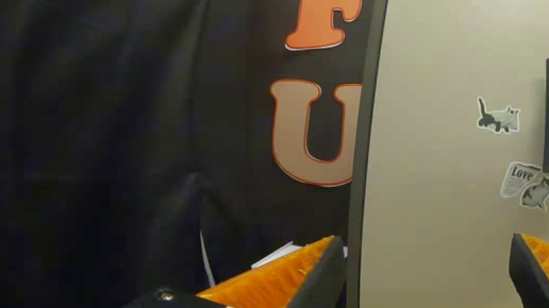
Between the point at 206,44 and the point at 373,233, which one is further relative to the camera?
the point at 206,44

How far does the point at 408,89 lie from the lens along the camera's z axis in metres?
0.365

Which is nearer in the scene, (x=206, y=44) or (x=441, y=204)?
(x=441, y=204)

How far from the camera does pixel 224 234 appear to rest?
1025mm

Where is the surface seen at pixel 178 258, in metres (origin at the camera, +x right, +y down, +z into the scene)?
(-0.300, 0.337, 0.909)

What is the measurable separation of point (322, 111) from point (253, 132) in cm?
23.1

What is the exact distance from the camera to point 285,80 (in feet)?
3.108

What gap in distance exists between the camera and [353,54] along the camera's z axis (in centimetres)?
84.9

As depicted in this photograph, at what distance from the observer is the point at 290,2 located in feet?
3.054

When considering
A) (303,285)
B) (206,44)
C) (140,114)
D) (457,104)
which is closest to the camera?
(303,285)

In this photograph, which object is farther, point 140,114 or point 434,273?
point 140,114

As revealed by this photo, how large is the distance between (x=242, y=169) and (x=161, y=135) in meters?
0.272

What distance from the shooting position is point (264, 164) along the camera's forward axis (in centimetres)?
102.0

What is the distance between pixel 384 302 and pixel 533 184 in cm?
25.4

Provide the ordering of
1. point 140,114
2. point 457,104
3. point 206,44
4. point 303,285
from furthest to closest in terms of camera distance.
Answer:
point 206,44 > point 140,114 > point 457,104 > point 303,285

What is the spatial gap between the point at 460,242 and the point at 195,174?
0.771m

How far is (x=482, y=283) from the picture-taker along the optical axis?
0.334 m

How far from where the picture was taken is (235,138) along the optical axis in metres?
1.019

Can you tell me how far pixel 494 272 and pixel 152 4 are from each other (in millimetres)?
932

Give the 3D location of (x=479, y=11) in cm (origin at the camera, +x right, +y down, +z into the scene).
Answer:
(23.8, -19.4, 31.6)

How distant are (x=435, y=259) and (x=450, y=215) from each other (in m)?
0.067

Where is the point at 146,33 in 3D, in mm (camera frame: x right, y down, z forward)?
(-354, -300, 781)

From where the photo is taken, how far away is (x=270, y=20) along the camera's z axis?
0.962 metres
